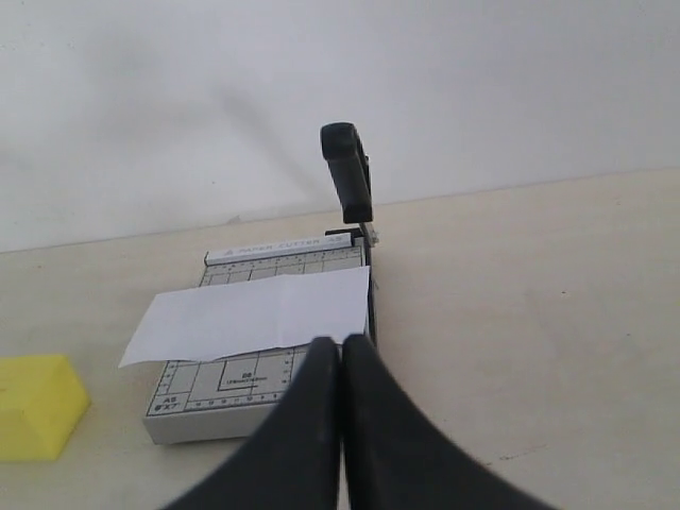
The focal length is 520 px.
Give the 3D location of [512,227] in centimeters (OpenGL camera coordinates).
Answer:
(19.9, 0.6, -59.9)

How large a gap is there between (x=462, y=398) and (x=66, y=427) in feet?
1.071

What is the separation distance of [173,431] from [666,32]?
2.041ft

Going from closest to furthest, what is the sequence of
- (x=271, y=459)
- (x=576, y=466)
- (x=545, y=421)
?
(x=271, y=459) → (x=576, y=466) → (x=545, y=421)

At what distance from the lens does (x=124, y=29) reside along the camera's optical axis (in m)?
0.588

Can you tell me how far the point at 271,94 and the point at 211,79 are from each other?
0.231 feet

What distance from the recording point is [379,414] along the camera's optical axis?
8.3 centimetres

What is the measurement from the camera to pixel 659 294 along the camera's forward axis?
469 millimetres

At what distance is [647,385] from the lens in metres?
0.392

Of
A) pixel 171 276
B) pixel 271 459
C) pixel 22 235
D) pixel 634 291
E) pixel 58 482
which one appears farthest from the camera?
pixel 22 235

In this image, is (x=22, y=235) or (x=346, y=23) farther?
(x=22, y=235)

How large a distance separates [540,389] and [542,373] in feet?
0.054

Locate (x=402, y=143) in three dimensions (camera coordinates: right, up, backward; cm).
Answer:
(7.9, 11.0, -64.9)

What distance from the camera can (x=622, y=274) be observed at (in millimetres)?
500

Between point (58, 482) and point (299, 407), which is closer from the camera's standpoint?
point (299, 407)

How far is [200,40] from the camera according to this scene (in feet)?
1.938

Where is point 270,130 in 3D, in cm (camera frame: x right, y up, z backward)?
(-8.4, 12.7, -64.6)

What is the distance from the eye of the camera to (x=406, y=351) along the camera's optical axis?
46.3 cm

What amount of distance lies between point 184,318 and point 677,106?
592 mm

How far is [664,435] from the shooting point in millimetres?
357

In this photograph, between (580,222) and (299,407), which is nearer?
(299,407)

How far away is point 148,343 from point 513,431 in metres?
0.314

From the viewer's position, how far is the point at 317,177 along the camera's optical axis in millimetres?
681
